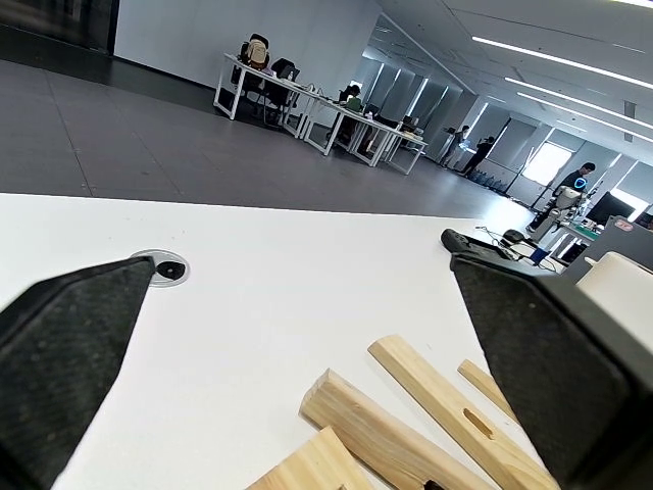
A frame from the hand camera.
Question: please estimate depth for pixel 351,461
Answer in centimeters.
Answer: About 21.0 cm.

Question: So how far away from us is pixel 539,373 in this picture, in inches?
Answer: About 2.4 in.

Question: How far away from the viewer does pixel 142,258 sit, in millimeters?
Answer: About 92 mm.

